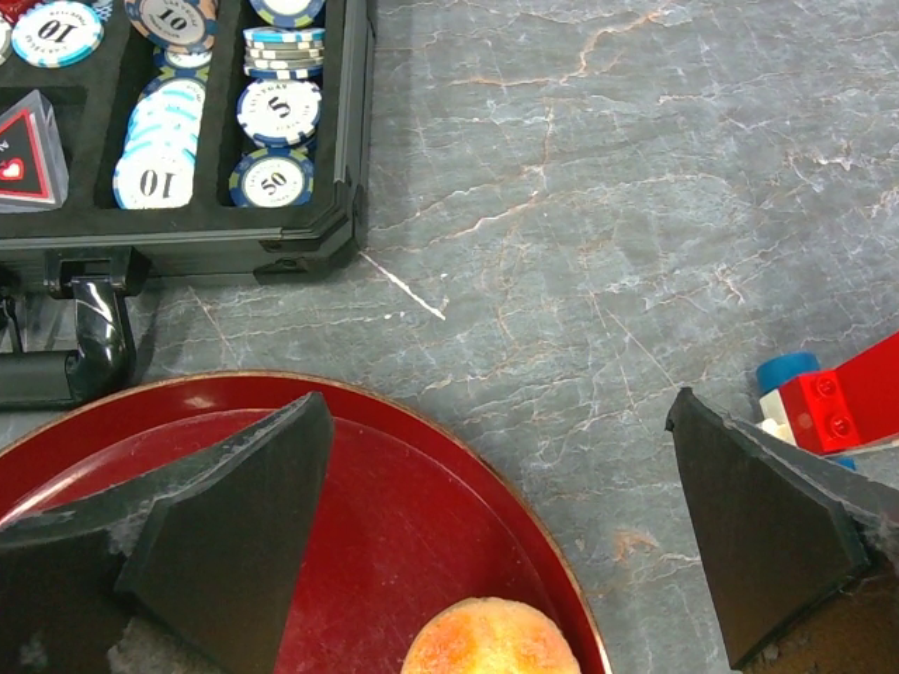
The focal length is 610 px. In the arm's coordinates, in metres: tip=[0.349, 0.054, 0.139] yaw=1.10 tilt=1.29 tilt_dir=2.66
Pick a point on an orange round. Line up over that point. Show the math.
Orange round: at (490, 635)
Where the gripper would land: (495, 481)
Offset right in the picture ≈ -0.001 m
Offset up in the picture ≈ -0.055 m
Picture right, in the arm's axes = (cos(yaw), sin(yaw)) = (cos(1.10), sin(1.10)) = (0.454, 0.891)
Picture up, in the arm's axes = (-sin(yaw), cos(yaw)) = (-0.891, 0.454)
Move = offset right · picture right + offset up · picture up = -0.001 · (0.454, 0.891) + (-0.055) · (-0.891, 0.454) = (0.049, -0.026) m
New position = tip + move = (0.349, 0.054) + (0.049, -0.026) = (0.398, 0.028) m
Distance to move = √(0.049² + (-0.026)²) = 0.055 m
Lined up to begin with (within 0.02 m)? 0.055 ≥ 0.02, so no
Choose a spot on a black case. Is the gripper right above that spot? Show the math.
Black case: at (82, 252)
Where the gripper would land: (495, 481)
Offset right in the picture ≈ -0.173 m
Offset up in the picture ≈ 0.089 m
Picture right, in the arm's axes = (cos(yaw), sin(yaw)) = (cos(1.10), sin(1.10)) = (0.454, 0.891)
Picture up, in the arm's axes = (-sin(yaw), cos(yaw)) = (-0.891, 0.454)
Move = offset right · picture right + offset up · picture up = -0.173 · (0.454, 0.891) + 0.089 · (-0.891, 0.454) = (-0.158, -0.114) m
New position = tip + move = (0.349, 0.054) + (-0.158, -0.114) = (0.191, -0.060) m
Distance to move = √((-0.158)² + (-0.114)²) = 0.195 m
Lined up (within 0.02 m)? 0.195 ≥ 0.02, so no
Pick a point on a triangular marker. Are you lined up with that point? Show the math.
Triangular marker: at (3, 174)
Where the gripper would land: (495, 481)
Offset right in the picture ≈ -0.217 m
Offset up in the picture ≈ 0.126 m
Picture right, in the arm's axes = (cos(yaw), sin(yaw)) = (cos(1.10), sin(1.10)) = (0.454, 0.891)
Picture up, in the arm's axes = (-sin(yaw), cos(yaw)) = (-0.891, 0.454)
Move = offset right · picture right + offset up · picture up = -0.217 · (0.454, 0.891) + 0.126 · (-0.891, 0.454) = (-0.211, -0.136) m
New position = tip + move = (0.349, 0.054) + (-0.211, -0.136) = (0.138, -0.082) m
Distance to move = √((-0.211)² + (-0.136)²) = 0.251 m
Lined up (within 0.02 m)? 0.251 ≥ 0.02, so no
